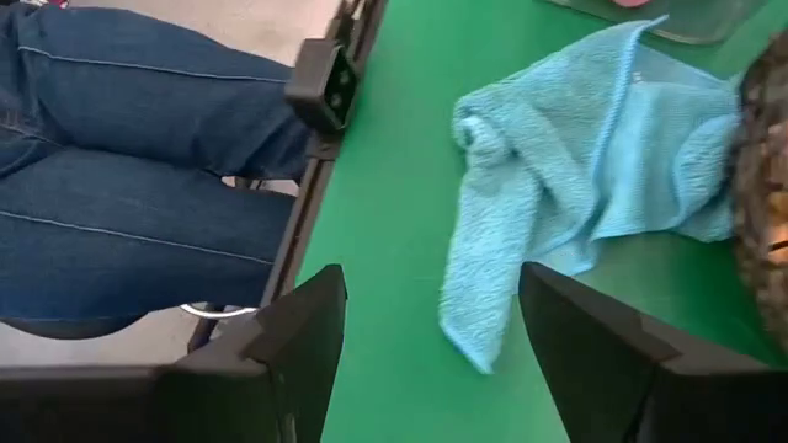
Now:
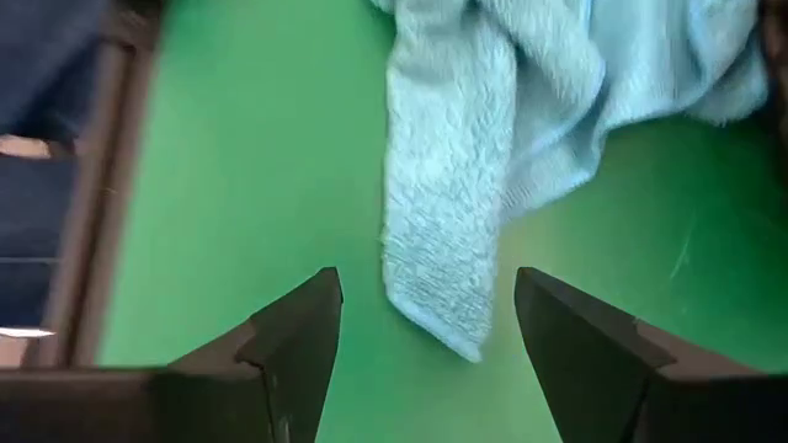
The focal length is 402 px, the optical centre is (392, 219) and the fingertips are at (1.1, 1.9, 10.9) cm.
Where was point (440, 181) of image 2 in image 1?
[480, 259]
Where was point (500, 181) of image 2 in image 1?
[517, 263]
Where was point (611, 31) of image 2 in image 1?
[611, 176]
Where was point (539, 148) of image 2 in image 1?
[552, 245]
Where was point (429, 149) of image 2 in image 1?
[477, 237]
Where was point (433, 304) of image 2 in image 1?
[465, 332]
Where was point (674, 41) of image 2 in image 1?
[658, 184]
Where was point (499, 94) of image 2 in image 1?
[525, 208]
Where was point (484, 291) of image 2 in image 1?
[498, 327]
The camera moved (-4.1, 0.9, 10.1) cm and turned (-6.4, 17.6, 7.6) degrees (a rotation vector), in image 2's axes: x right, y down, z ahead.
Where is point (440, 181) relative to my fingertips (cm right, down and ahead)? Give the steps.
In image 1: (480, 259)
Lens distortion: small
With the camera's turn undone = (480, 259) rotated by (6.4, -17.6, -7.6) degrees = (357, 210)
Parallax in x = 357 - 440 = -83 px
Pixels from centre = 357 - 392 = -35 px
Depth = (focal length × move right - pixels from centre × move ahead) / parallax = (402 × (-4.1) - (-35) × 10.1) / (-83) = (-1648.2 - (-353.5)) / (-83) = -1294.7 / (-83) = 15.6 cm
Right of the camera = (x - centre x) × depth / focal length = (440 - 392) × 15.6 / 402 = 1.9 cm
Down from the camera = (y - centre y) × depth / focal length = (181 - 219) × 15.6 / 402 = -1.5 cm
From the fingertips = (right, down, depth) - fingertips = (1.9, -1.5, 15.6) - (1.1, 1.9, 10.9) = (0.8, -3.4, 4.7) cm
Between the fingers? no
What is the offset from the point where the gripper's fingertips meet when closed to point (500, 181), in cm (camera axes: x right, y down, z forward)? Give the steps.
In image 1: (517, 263)
Lens distortion: small
With the camera's turn undone = (517, 263) rotated by (6.4, -17.6, -7.6) degrees = (391, 209)
Parallax in x = 391 - 500 = -109 px
Pixels from centre = 391 - 392 = -1 px
Depth = (focal length × move right - pixels from centre × move ahead) / parallax = (402 × (-4.1) - (-1) × 10.1) / (-109) = (-1648.2 - (-10.1)) / (-109) = -1638.1 / (-109) = 15.0 cm
Right of the camera = (x - centre x) × depth / focal length = (500 - 392) × 15.0 / 402 = 4.0 cm
Down from the camera = (y - centre y) × depth / focal length = (181 - 219) × 15.0 / 402 = -1.4 cm
From the fingertips = (right, down, depth) - fingertips = (4.0, -1.4, 15.0) - (1.1, 1.9, 10.9) = (2.9, -3.3, 4.1) cm
Between the fingers? no
